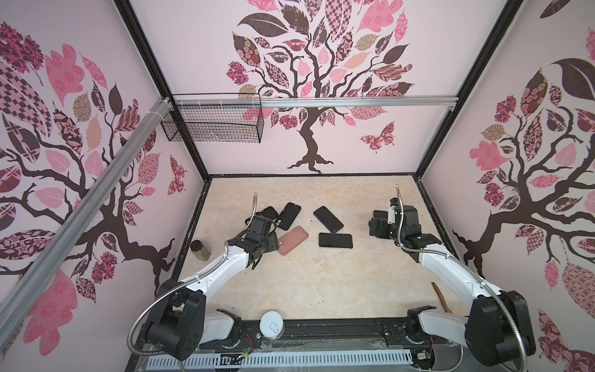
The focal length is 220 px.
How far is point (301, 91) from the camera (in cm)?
93.5
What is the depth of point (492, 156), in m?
0.805
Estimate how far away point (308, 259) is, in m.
0.933
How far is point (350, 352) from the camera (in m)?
0.721
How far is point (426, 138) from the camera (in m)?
1.142
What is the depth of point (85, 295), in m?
0.578
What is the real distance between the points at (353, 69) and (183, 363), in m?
1.175
